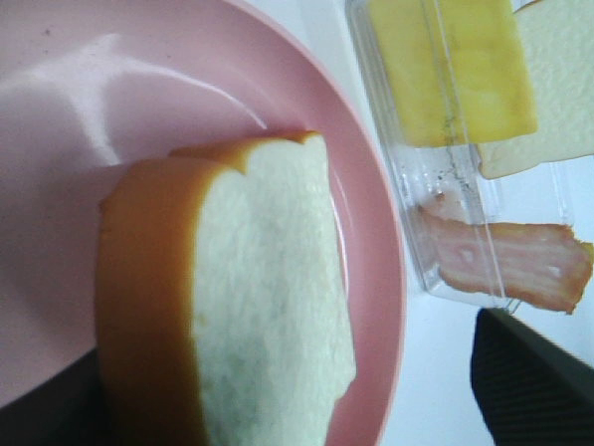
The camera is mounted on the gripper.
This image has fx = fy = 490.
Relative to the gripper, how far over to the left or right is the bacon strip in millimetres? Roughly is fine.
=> right: 111
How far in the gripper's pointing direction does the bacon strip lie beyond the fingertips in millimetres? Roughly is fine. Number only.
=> 111
